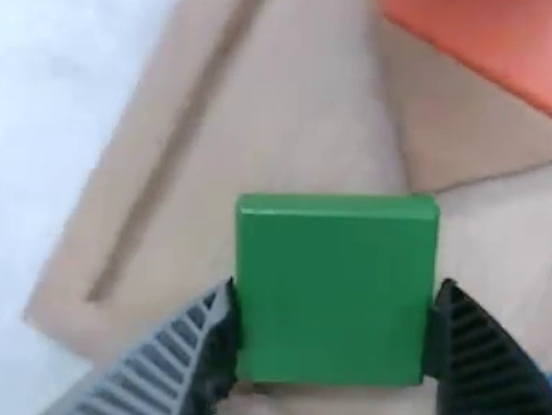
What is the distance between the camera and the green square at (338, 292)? Its depth is about 0.116 m.
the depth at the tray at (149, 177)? Around 0.129 m.
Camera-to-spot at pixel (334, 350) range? It's about 0.119 m away.
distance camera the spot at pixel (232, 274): It's roughly 0.131 m from the lens.
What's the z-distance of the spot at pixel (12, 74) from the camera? The depth is 0.130 m.
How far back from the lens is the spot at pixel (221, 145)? 0.128 m or so.
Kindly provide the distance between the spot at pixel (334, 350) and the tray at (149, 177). About 0.050 m apart.
